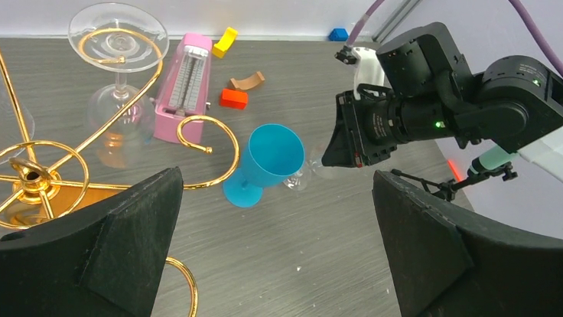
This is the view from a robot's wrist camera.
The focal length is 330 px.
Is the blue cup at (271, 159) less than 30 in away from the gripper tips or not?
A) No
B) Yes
B)
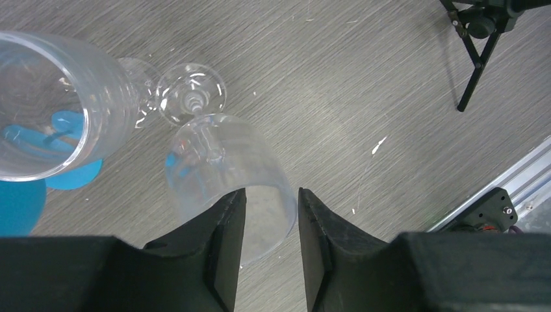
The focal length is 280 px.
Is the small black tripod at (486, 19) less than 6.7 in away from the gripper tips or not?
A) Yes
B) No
B)
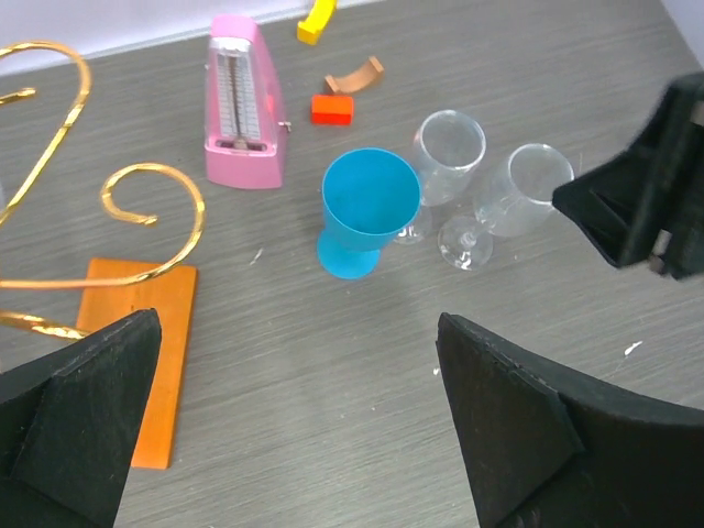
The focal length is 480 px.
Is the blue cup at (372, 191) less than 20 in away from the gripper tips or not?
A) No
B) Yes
B)
